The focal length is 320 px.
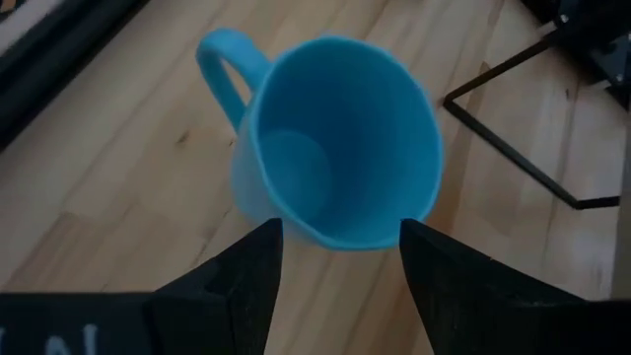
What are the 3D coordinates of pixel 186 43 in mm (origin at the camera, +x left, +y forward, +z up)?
(81, 195, 84)

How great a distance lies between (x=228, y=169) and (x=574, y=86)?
0.42 m

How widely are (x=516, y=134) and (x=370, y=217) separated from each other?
25.0 centimetres

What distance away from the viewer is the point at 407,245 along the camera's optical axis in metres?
0.10

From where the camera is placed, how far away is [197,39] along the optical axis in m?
0.20

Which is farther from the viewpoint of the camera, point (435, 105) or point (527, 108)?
point (527, 108)

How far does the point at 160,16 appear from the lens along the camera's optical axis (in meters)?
0.19

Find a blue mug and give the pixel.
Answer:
(335,138)

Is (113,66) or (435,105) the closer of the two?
(113,66)

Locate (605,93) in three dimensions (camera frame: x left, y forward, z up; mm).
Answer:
(-368, 404, 112)

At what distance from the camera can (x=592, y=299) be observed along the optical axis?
12.70 inches

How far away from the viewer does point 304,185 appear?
0.657 ft

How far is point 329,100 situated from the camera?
161mm

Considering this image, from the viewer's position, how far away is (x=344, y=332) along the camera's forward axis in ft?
0.68

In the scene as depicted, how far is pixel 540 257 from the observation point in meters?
0.30

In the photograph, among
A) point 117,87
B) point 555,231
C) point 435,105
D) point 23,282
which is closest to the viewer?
point 23,282

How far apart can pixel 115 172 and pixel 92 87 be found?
1.89 inches

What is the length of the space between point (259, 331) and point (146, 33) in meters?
0.18
